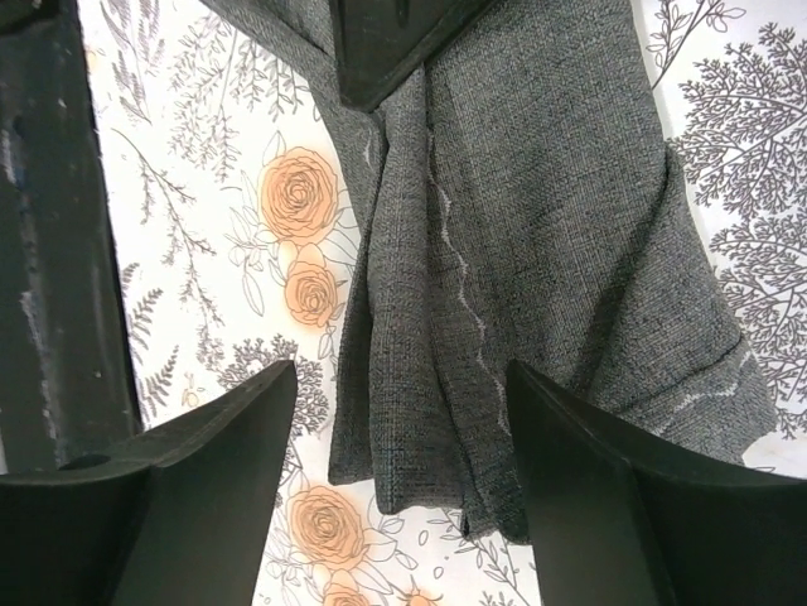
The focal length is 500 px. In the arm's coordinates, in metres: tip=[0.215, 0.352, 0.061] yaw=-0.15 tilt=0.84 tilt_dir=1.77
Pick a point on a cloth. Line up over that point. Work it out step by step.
Cloth: pixel (513, 179)
Going straight down, the gripper lands at: (399, 372)
Gap right in the picture ≈ 0.028 m
Gap up in the picture ≈ 0.060 m
Picture right, in the arm's axes = (cos(yaw), sin(yaw)) = (cos(-0.15), sin(-0.15)) = (0.989, -0.149)
Picture up, in the arm's axes = (-sin(yaw), cos(yaw)) = (0.149, 0.989)
Move = gap right · picture right + gap up · picture up = 0.028 · (0.989, -0.149) + 0.060 · (0.149, 0.989) = (0.037, 0.055) m
Goal = tip + move = (0.215, 0.352) + (0.037, 0.055) = (0.252, 0.407) m
Length of the move = √(0.037² + 0.055²) = 0.066 m
Lined up before moving (within 0.02 m)? 0.066 ≥ 0.02, so no
